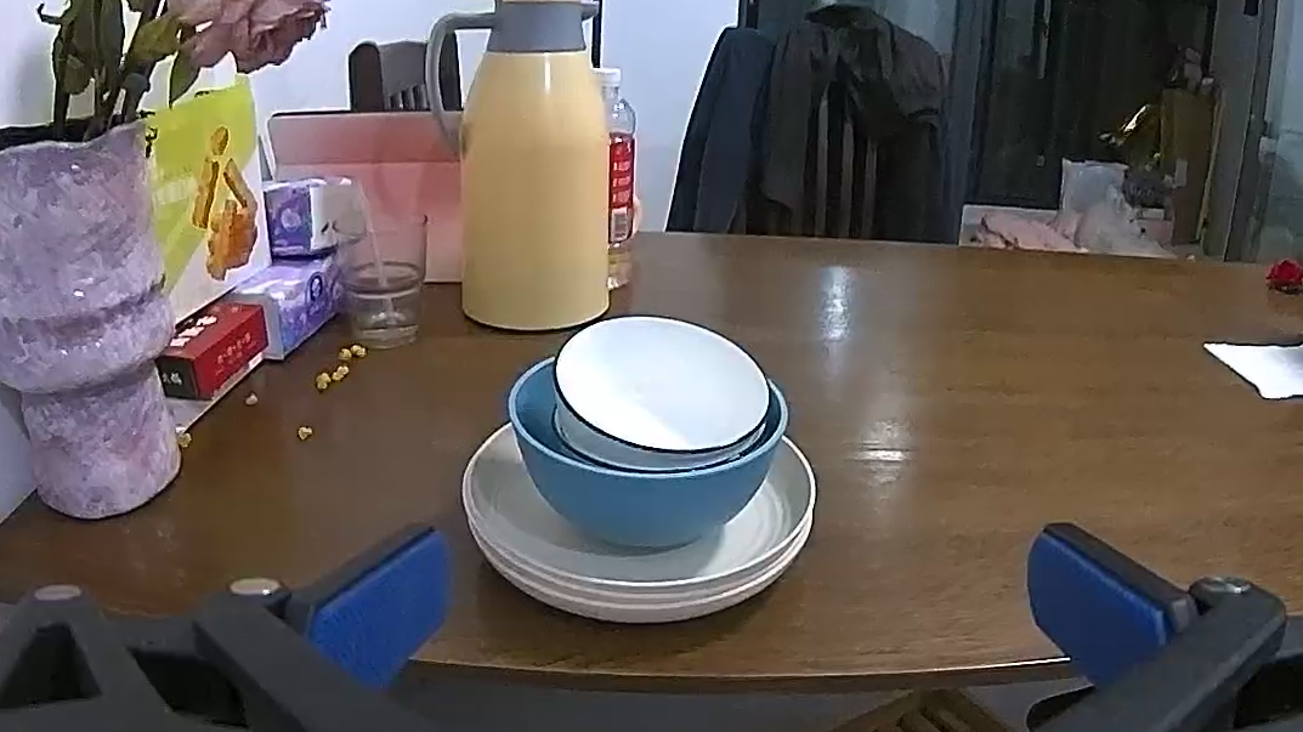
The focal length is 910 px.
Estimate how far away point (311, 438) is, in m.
0.584
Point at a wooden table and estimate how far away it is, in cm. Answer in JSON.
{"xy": [991, 374], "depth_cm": 77.8}
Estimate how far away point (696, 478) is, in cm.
42.9
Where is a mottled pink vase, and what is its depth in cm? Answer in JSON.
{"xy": [74, 325], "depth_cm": 41.0}
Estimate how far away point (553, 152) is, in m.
0.753
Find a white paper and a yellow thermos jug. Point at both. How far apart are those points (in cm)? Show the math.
White paper: pixel (1290, 368), depth ≈ 81.2 cm
Yellow thermos jug: pixel (531, 177), depth ≈ 75.3 cm
Difference in the image plane ≈ 76.3 cm
Depth difference = 81.2 − 75.3 = 5.9 cm
Total distance = √(difference in the image plane² + depth difference²) = √(76.3² + 5.9²) = 76.5 cm
